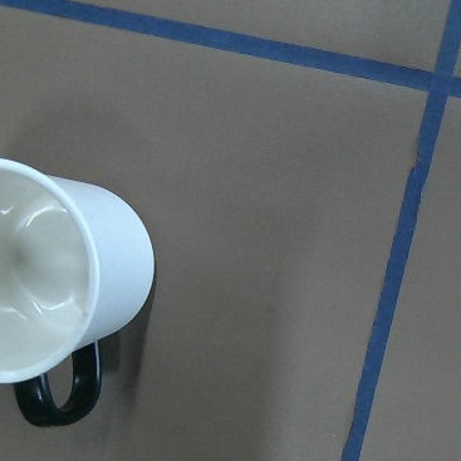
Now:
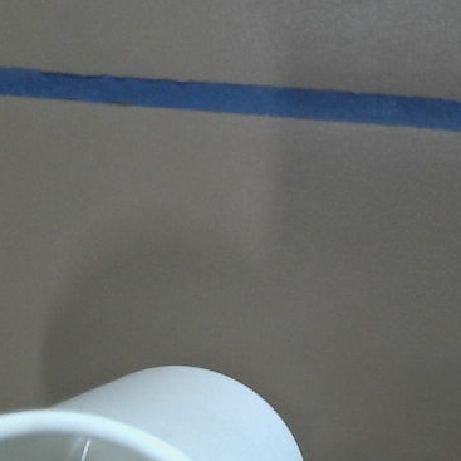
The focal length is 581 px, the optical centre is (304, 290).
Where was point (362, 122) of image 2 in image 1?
[208, 45]
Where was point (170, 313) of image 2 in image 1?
[82, 152]
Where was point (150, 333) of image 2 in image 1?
[69, 164]
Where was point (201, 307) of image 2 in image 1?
[102, 150]
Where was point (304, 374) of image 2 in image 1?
[160, 198]
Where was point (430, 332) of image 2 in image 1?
[236, 179]
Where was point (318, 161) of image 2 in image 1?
[179, 67]
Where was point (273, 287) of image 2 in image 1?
[146, 142]
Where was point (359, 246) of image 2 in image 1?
[200, 123]
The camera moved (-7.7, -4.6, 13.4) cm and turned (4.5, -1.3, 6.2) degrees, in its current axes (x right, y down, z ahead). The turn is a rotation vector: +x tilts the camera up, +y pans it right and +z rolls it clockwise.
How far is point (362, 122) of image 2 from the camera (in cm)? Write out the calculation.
Same point in image 1: (208, 45)
Lens distortion: small
Corrected for the turn = (208, 45) rotated by (-4.5, 1.3, -6.2) degrees = (201, 108)
Parallax in x = 201 - 362 = -161 px
Pixels from centre = 201 - 304 = -103 px
Depth = (focal length × move right - pixels from centre × move ahead) / parallax = (581 × (-7.7) - (-103) × 13.4) / (-161) = (-4473.7 - (-1380.2)) / (-161) = -3093.5 / (-161) = 19.2 cm
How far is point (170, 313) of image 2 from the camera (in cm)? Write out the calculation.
Same point in image 1: (82, 152)
Lens distortion: small
Corrected for the turn = (82, 152) rotated by (-4.5, 1.3, -6.2) degrees = (89, 224)
Parallax in y = 224 - 313 = -89 px
Pixels from centre = 224 - 290 = -66 px
Depth = (focal length × move down - pixels from centre × move ahead) / parallax = (581 × (-4.6) - (-66) × 13.4) / (-89) = (-2672.6 - (-884.4)) / (-89) = -1788.2 / (-89) = 20.1 cm
